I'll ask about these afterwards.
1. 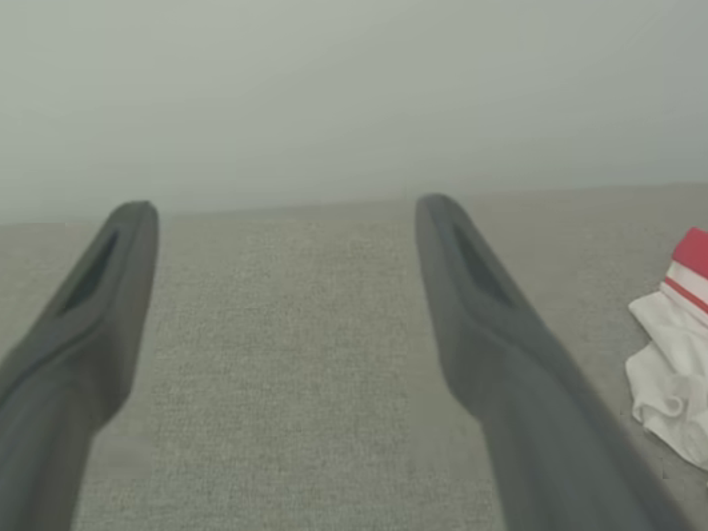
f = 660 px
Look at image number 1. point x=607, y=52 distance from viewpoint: 616 mm.
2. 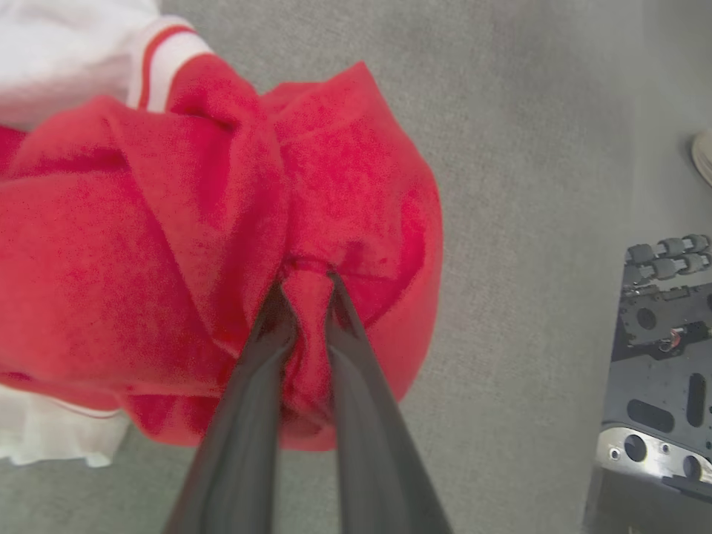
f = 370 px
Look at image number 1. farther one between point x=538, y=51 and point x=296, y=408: Point x=538, y=51.
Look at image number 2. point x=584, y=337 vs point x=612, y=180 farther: Point x=612, y=180.
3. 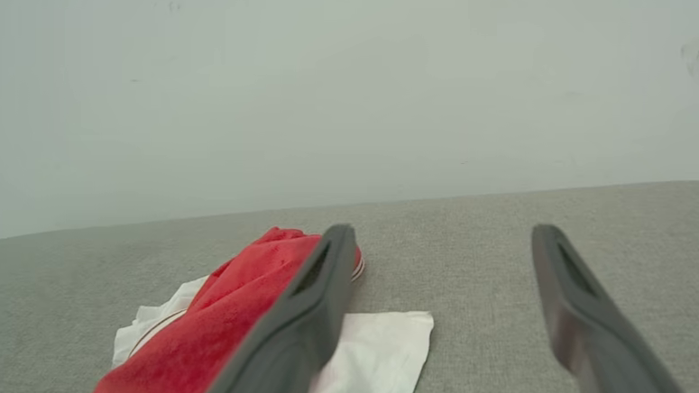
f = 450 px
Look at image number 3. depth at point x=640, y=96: 559 mm.
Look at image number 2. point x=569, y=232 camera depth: 217 mm.
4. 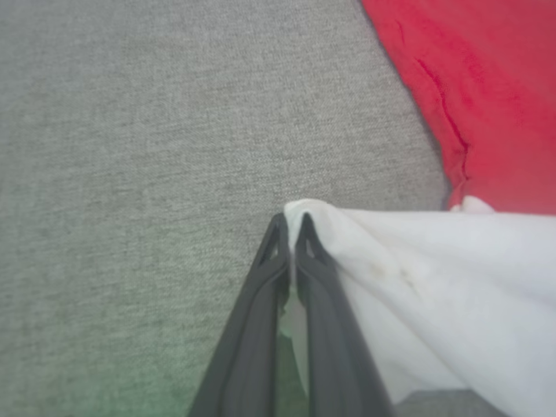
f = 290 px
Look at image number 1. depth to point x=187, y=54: 595 mm.
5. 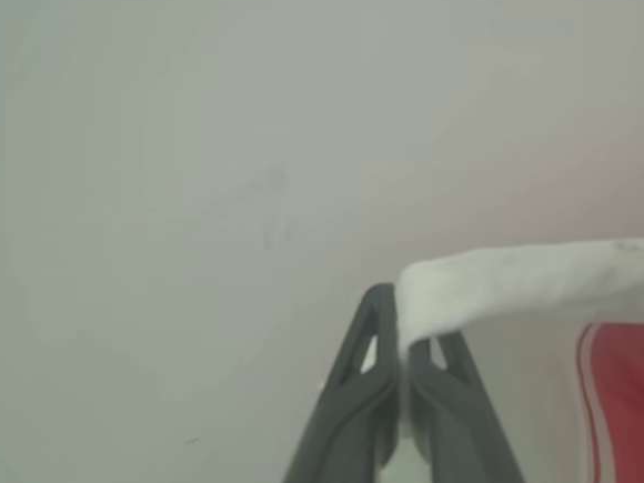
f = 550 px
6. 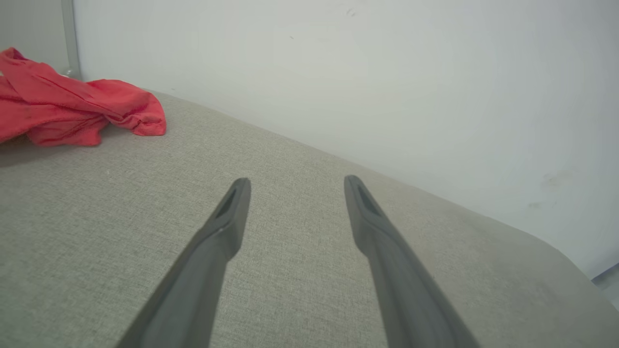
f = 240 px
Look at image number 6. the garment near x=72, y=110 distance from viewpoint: 244 mm.
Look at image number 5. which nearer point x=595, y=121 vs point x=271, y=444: Point x=595, y=121.
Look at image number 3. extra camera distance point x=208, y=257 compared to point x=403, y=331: 174 mm.
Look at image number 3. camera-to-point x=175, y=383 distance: 241 mm.
